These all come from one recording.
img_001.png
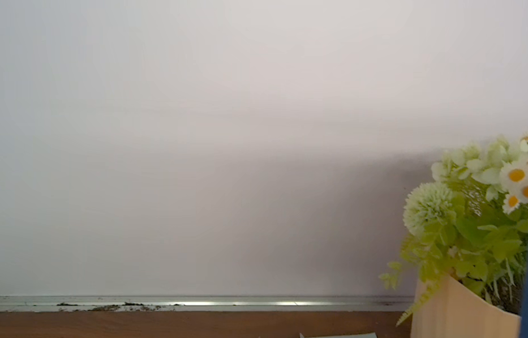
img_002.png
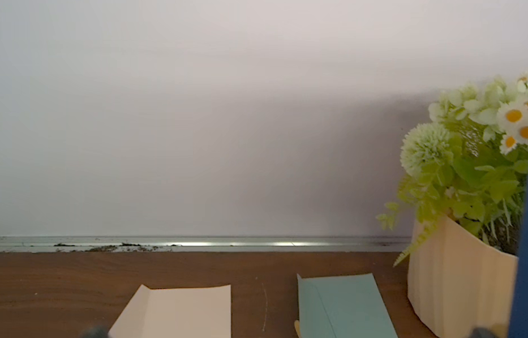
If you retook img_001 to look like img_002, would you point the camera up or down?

down

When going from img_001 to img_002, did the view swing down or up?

down

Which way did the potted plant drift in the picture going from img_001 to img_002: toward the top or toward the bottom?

toward the top

